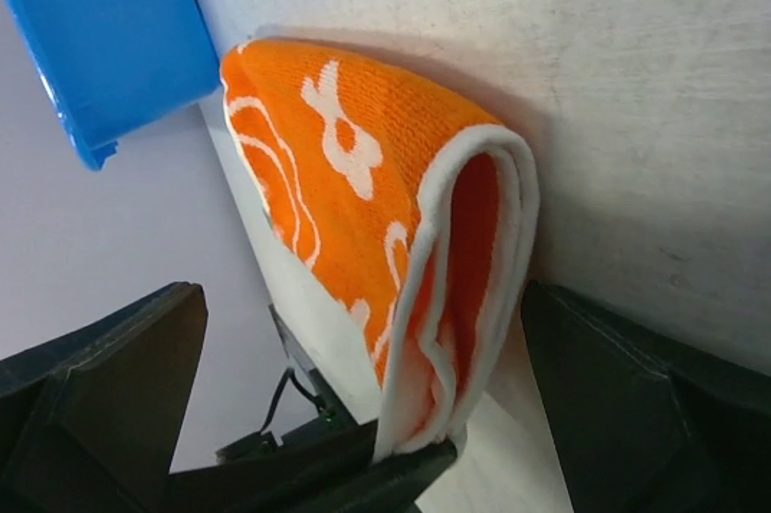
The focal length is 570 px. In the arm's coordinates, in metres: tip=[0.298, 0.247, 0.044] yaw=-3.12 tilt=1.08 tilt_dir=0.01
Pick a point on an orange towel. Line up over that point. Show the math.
Orange towel: at (341, 181)
Going straight down, the gripper lands at: (490, 226)
Offset right in the picture ≈ -0.062 m
Offset up in the picture ≈ -0.029 m (as if seen from straight overhead; perspective puts the point's pixel above the landing spot)
Picture right, in the arm's axes = (cos(yaw), sin(yaw)) = (cos(-3.12), sin(-3.12)) = (-1.000, -0.022)
Picture up, in the arm's axes = (-sin(yaw), cos(yaw)) = (0.022, -1.000)
Move = offset right × picture right + offset up × picture up = -0.062 × (-1.000, -0.022) + (-0.029) × (0.022, -1.000) = (0.061, 0.030) m
Target = tip + move = (0.298, 0.247) + (0.061, 0.030) = (0.359, 0.277) m
Length of the move = √(0.061² + 0.030²) = 0.068 m
Lined up before the move (within 0.02 m)? 0.068 ≥ 0.02, so no
